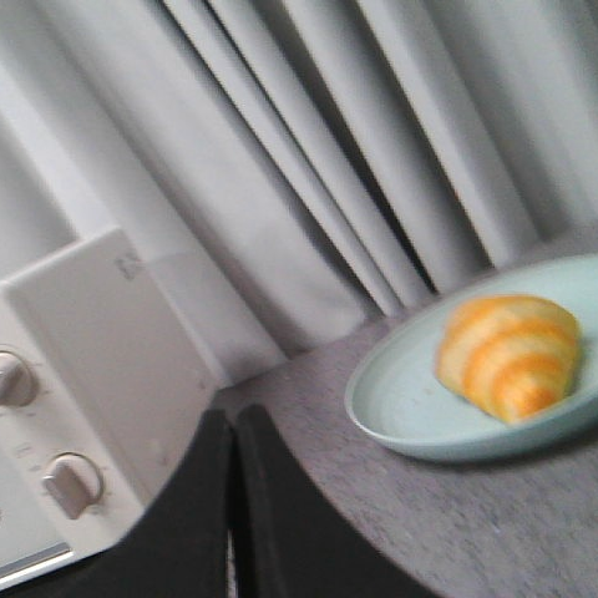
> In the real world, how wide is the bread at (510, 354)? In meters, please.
0.08 m.
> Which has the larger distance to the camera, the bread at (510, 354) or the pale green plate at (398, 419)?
The pale green plate.
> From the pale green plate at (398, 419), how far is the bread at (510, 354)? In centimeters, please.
10 cm.
